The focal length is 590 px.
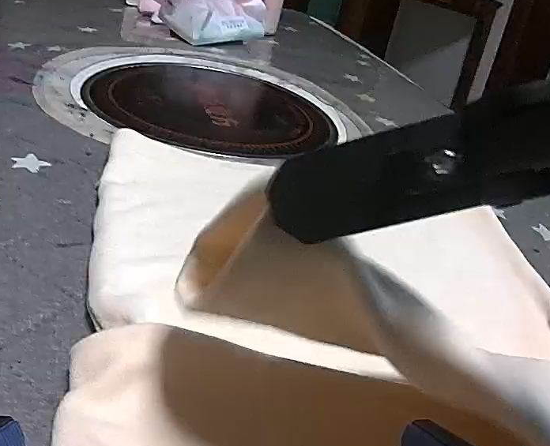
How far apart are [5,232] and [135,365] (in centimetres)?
13.2

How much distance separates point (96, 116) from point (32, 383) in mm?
297

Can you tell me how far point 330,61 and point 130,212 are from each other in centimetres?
54.2

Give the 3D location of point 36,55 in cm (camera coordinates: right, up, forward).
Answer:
(-24.1, 17.8, 55.4)

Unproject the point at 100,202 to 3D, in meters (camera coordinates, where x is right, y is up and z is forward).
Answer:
(-0.097, 0.012, 0.317)

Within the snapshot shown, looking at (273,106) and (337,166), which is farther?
(273,106)

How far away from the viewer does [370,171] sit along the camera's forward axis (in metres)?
0.099

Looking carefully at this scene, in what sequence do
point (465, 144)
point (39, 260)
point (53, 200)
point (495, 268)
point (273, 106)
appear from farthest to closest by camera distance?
point (273, 106) > point (495, 268) > point (53, 200) > point (39, 260) > point (465, 144)

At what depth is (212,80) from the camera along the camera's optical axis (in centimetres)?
60.6

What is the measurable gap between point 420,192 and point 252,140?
0.399 meters

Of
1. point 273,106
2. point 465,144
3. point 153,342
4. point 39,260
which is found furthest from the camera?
point 273,106

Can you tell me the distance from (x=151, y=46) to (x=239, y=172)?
338 mm

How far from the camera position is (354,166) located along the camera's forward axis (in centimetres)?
10.1

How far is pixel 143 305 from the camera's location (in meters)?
0.253

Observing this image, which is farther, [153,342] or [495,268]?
[495,268]

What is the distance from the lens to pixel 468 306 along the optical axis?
1.073 feet

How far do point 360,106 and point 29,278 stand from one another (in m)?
0.452

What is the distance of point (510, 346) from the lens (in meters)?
0.303

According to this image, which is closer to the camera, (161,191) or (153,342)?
(153,342)

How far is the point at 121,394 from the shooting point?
19.4cm

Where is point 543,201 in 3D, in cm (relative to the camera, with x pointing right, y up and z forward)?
(26.6, 2.6, 53.9)

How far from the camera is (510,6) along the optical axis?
2.403 metres

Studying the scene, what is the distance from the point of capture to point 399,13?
10.219 ft
